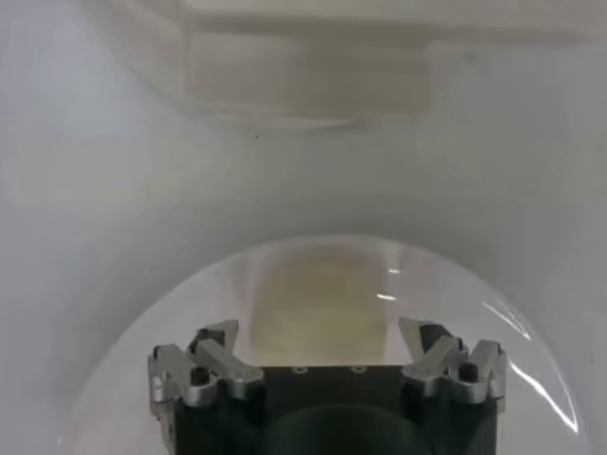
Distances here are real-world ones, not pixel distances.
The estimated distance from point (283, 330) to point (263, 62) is 17 cm.
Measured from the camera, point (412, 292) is 25 cm away.
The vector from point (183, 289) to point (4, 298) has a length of 11 cm.
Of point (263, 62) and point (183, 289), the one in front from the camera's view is point (183, 289).
